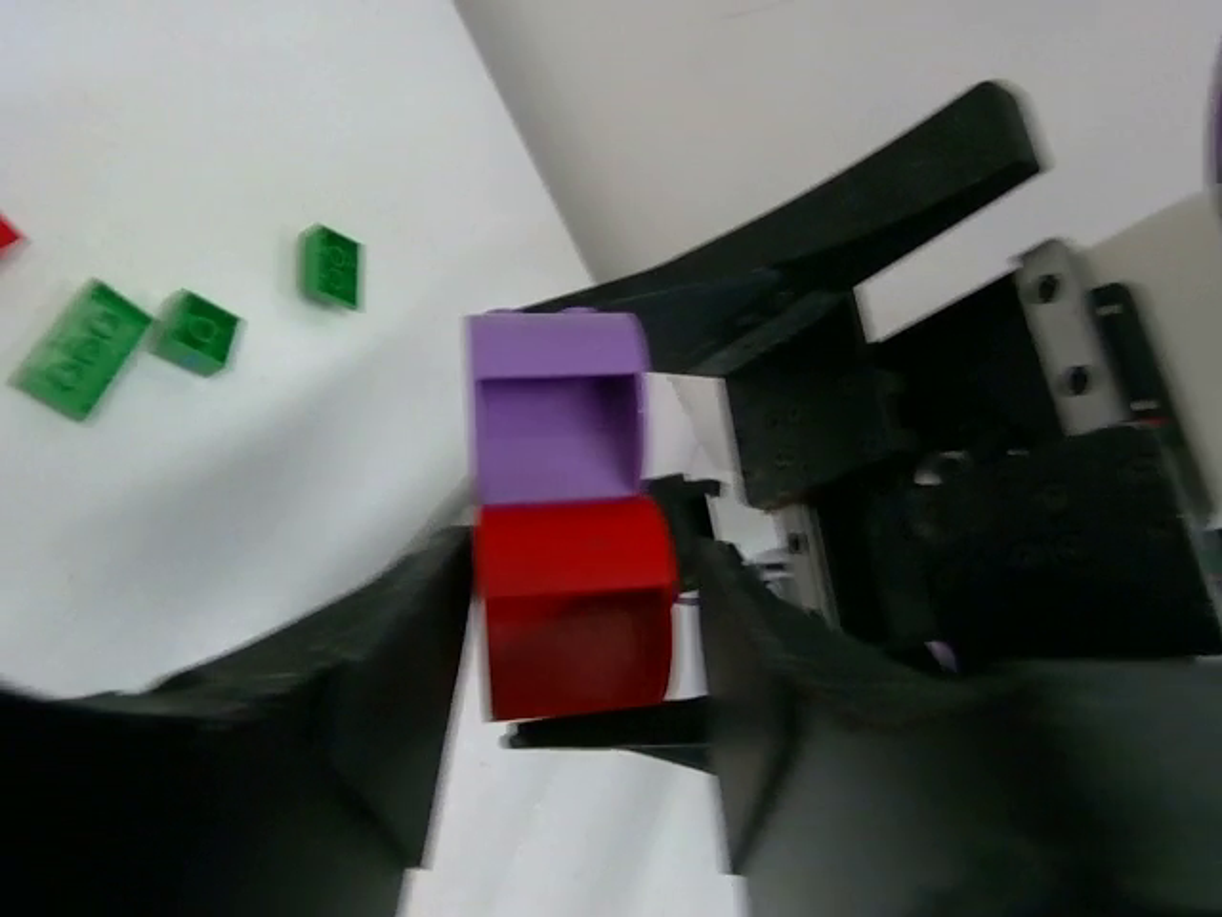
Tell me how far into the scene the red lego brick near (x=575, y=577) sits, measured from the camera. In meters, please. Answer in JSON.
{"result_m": 0.123}
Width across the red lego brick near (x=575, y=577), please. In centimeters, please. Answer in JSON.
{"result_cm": 3.1}
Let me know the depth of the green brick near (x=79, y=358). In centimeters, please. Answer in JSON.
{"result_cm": 34.0}
